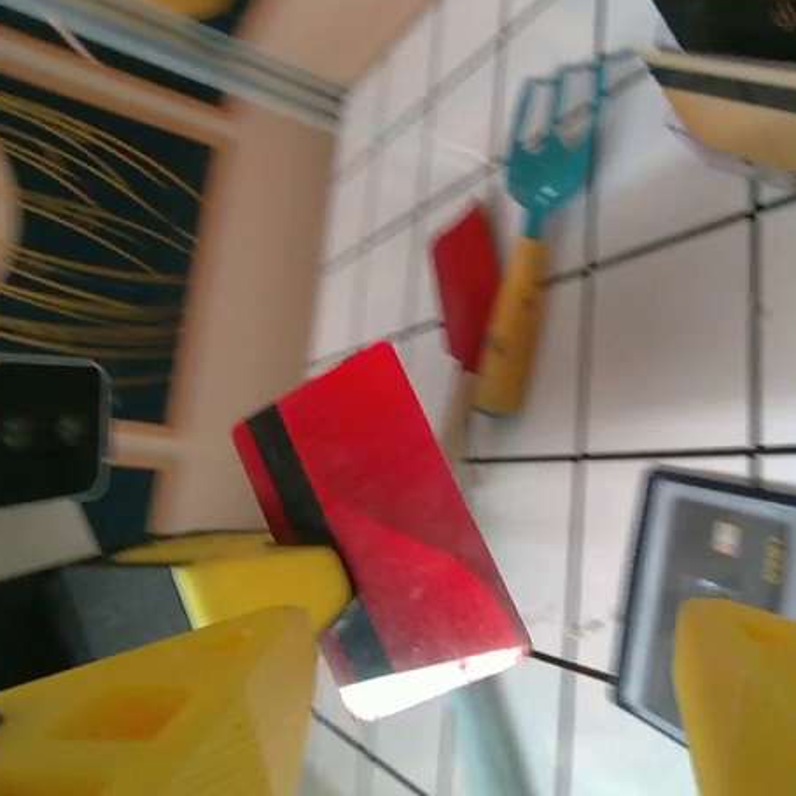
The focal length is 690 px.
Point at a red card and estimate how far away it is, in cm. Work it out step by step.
Pixel: (384, 516)
Edge pixels: (303, 383), (446, 691)
Span in the image = sqrt((446 - 303)**2 + (691 - 383)**2) = 340 px
Real span ~ 8.5 cm
Depth = focal length * real span / span in the image = 690 * 8.5 / 340 = 17.2 cm
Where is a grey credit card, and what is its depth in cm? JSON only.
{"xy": [714, 560], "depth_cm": 25.9}
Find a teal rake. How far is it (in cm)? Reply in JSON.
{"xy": [534, 219], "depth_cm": 38.4}
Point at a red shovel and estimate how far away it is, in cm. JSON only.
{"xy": [467, 280], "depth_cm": 44.3}
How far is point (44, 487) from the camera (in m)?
0.198
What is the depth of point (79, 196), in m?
0.666
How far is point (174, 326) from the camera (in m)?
0.699
